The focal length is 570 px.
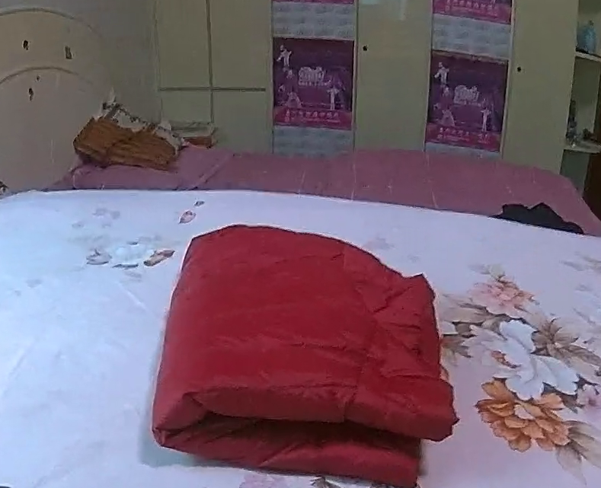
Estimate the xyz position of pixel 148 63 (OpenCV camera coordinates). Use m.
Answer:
(-0.669, -0.867, 2.506)

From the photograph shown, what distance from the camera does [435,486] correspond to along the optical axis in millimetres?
398

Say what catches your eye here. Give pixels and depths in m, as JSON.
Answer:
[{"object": "pink cover", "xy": [374, 173], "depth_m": 1.972}, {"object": "red padded garment", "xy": [297, 345], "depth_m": 0.441}]

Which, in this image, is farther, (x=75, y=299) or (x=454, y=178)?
(x=454, y=178)

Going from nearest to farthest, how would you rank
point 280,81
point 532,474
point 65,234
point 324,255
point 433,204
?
point 532,474
point 324,255
point 65,234
point 433,204
point 280,81

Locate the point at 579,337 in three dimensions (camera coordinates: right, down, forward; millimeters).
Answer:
(336, 94, 615)

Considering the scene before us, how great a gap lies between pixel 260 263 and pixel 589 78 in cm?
297.8

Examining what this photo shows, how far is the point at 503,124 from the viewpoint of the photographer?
2610 mm

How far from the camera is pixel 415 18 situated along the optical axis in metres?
2.463

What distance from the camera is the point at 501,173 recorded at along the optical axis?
6.920 ft

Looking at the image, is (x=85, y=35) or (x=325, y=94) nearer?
(x=85, y=35)

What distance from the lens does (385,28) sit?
8.180 ft

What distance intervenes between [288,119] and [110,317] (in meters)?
2.220

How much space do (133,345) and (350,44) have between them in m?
2.296

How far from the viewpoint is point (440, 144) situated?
2.673 metres

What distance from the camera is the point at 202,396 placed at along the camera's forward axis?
0.389m

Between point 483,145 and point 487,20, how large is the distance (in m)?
0.616

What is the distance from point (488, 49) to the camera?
2.485 meters
